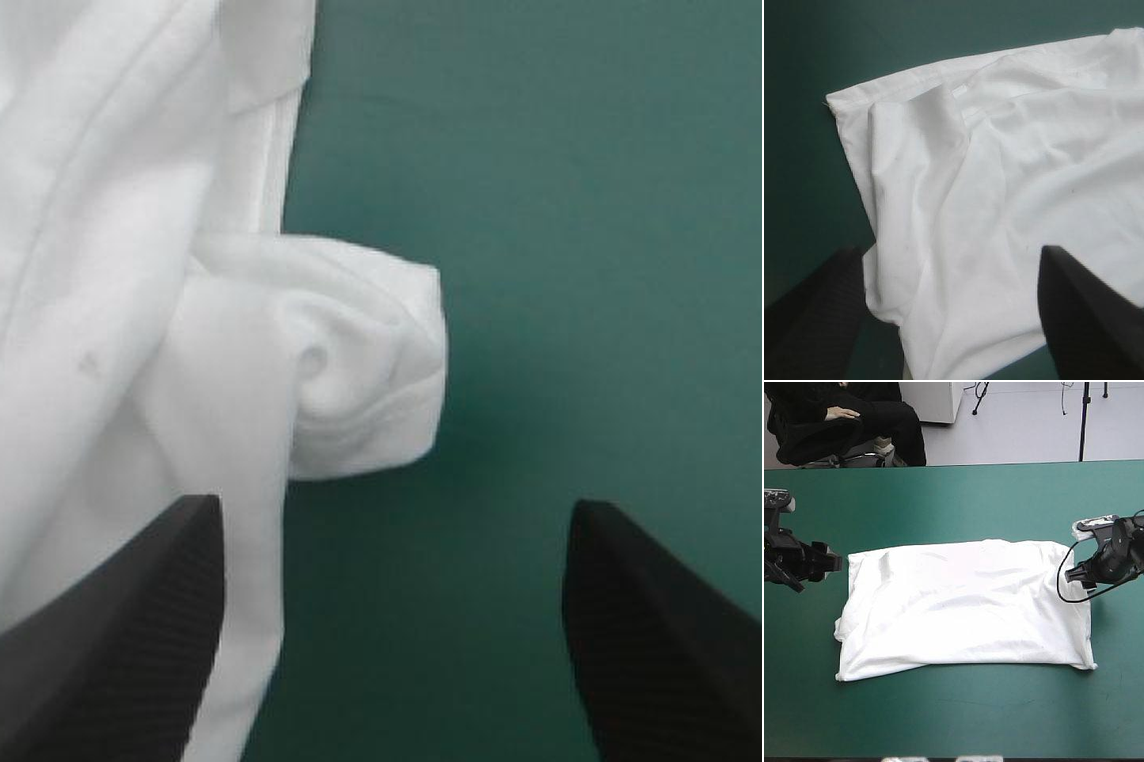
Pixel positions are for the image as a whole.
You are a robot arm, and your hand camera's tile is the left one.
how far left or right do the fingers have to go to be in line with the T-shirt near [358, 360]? 0.7 cm to the left.
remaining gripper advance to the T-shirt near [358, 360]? ~3.1 cm.
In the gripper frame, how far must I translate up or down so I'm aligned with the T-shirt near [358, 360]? 2.0 cm up.
